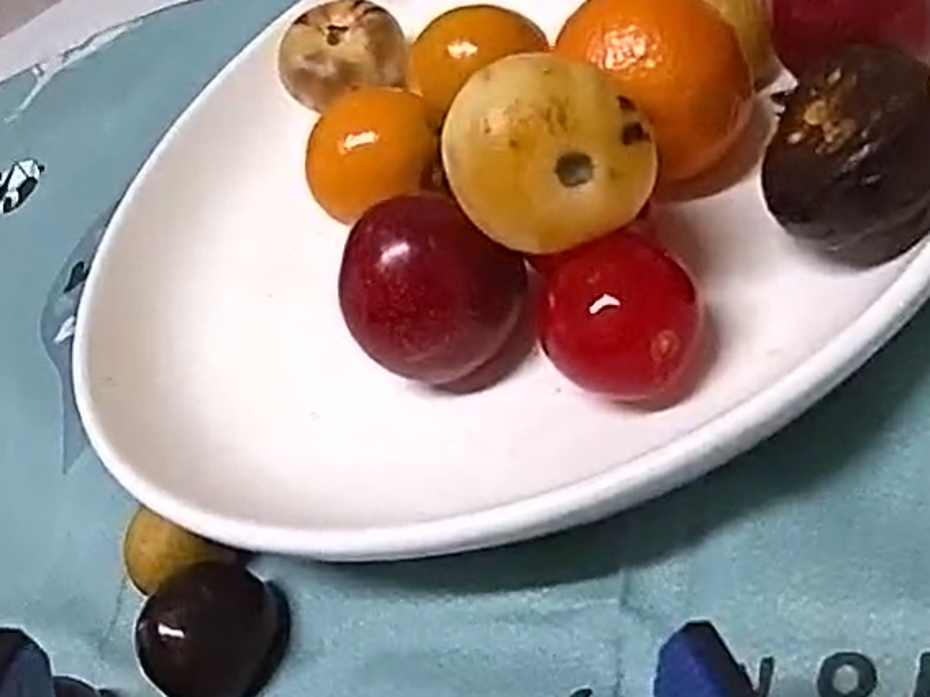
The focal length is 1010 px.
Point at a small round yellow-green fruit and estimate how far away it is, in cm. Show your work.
Location: (551, 156)
Edges: (450, 189), (636, 112)
Size in the image = sqrt((636 - 450)**2 + (189 - 112)**2) = 201 px
Physical size ~ 3.6 cm
Distance from the camera = focal length * physical size / size in the image = 1010 * 3.6 / 201 = 18.1 cm
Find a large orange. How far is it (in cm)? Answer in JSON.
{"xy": [670, 53], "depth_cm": 19.4}
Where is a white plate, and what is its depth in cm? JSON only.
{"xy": [223, 386], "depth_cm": 26.3}
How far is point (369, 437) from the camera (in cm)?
22.6
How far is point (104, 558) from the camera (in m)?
0.257
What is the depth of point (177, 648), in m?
0.199
